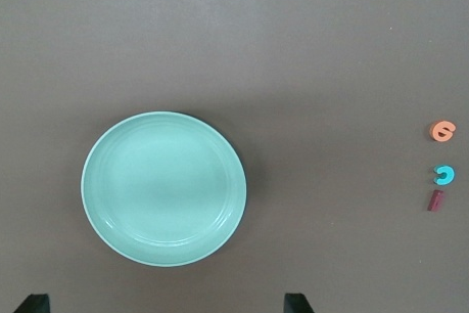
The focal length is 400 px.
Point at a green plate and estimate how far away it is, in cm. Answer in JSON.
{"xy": [163, 183], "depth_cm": 49.1}
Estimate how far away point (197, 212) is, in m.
0.498
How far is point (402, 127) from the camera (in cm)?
47.5
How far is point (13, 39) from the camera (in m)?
0.453
